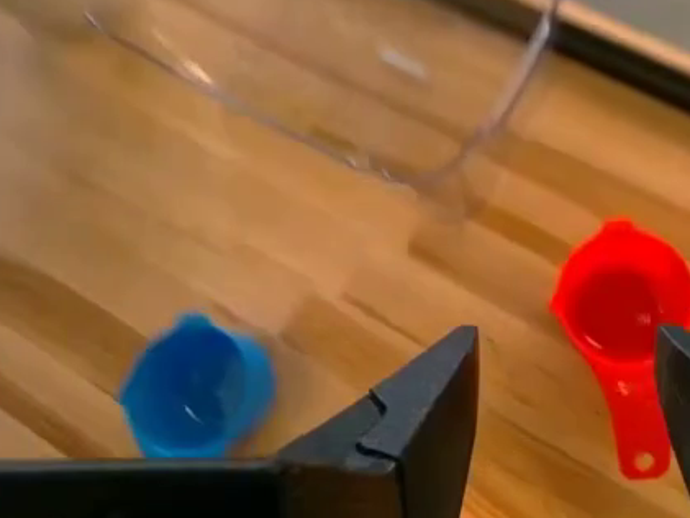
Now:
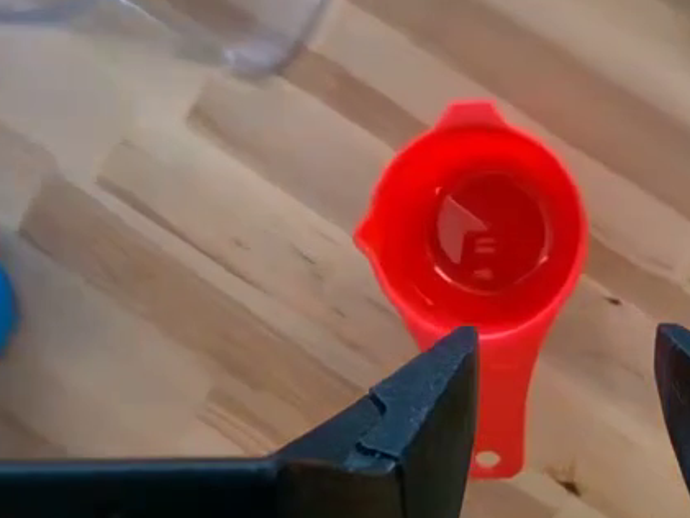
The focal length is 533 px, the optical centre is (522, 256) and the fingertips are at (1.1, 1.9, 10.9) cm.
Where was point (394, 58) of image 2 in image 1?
[546, 205]
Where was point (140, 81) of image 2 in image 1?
[370, 227]
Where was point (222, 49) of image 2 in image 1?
[426, 203]
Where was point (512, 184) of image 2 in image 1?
[631, 276]
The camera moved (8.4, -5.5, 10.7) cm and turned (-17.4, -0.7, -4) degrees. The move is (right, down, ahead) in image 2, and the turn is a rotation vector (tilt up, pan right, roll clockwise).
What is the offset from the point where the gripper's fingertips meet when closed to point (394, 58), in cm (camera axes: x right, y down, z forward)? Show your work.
In image 1: (546, 205)
Lens distortion: small
Without the rotation = (546, 205) rotated by (17.4, 0.7, 4) degrees = (565, 34)
Shift in x = 565 - 394 = 171 px
Pixels from centre = 565 - 522 = 43 px
Depth = (focal length * move right - pixels from centre * move ahead) / shift = (533 * 8.4 - 43 * 10.7) / 171 = (4477.2 - 460.1) / 171 = 4017.1 / 171 = 23.5 cm
Right of the camera = (x - centre x) * depth / focal length = (394 - 522) * 23.5 / 533 = -5.6 cm
Down from the camera = (y - centre y) * depth / focal length = (58 - 256) * 23.5 / 533 = -8.7 cm
Offset = (right, down, depth) - fingertips = (-5.6, -8.7, 23.5) - (1.1, 1.9, 10.9) = (-6.7, -10.6, 12.6) cm
Between the fingers? no
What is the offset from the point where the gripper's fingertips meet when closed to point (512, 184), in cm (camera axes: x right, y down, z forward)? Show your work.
In image 1: (631, 276)
Lens distortion: small
Without the rotation = (631, 276) rotated by (17.4, 0.7, 4) degrees = (646, 119)
Shift in x = 646 - 512 = 134 px
Pixels from centre = 646 - 522 = 124 px
Depth = (focal length * move right - pixels from centre * move ahead) / shift = (533 * 8.4 - 124 * 10.7) / 134 = (4477.2 - 1326.8) / 134 = 3150.4 / 134 = 23.5 cm
Right of the camera = (x - centre x) * depth / focal length = (512 - 522) * 23.5 / 533 = -0.4 cm
Down from the camera = (y - centre y) * depth / focal length = (184 - 256) * 23.5 / 533 = -3.2 cm
Offset = (right, down, depth) - fingertips = (-0.4, -3.2, 23.5) - (1.1, 1.9, 10.9) = (-1.5, -5.1, 12.6) cm
Between the fingers? no
